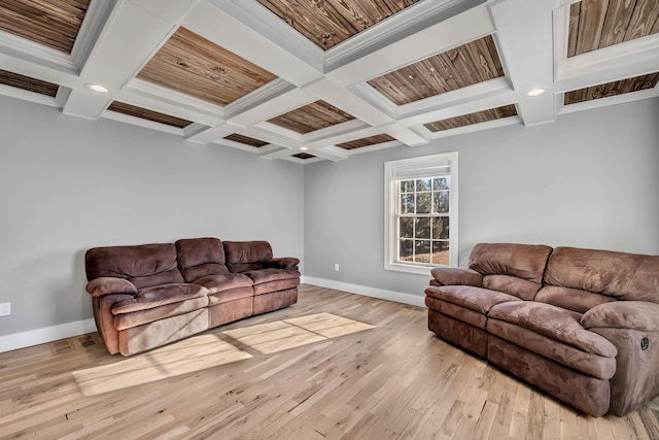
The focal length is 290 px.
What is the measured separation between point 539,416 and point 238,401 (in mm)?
2048

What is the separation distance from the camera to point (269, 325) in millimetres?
3559

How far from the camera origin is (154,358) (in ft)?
8.89

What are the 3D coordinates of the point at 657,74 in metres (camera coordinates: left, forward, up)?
(-2.87, 2.51, 1.27)

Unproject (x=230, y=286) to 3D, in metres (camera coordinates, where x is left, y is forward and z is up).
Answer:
(1.23, 3.54, -0.83)

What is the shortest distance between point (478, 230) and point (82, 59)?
442cm

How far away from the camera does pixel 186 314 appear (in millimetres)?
3131

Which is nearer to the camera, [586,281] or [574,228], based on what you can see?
[586,281]

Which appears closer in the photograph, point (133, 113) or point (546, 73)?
point (546, 73)

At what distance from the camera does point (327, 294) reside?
506 centimetres

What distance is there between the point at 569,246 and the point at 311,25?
3.40 m

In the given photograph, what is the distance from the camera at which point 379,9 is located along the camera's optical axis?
1798 millimetres

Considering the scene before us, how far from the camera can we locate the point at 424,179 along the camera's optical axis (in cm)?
446

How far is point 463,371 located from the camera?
247 centimetres

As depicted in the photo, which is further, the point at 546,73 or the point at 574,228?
the point at 574,228

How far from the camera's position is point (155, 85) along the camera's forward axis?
2.73m

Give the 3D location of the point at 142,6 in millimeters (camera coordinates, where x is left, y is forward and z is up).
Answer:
(1046, 1604, 1193)

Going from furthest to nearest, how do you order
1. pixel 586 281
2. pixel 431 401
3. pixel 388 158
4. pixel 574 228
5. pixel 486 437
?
pixel 388 158 → pixel 574 228 → pixel 586 281 → pixel 431 401 → pixel 486 437

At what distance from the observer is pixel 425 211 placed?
443cm

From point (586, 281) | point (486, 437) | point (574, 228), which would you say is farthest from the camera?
point (574, 228)

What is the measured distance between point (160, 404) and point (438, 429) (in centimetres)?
189

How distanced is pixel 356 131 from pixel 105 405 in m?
3.54

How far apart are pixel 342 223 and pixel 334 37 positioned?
3571 millimetres
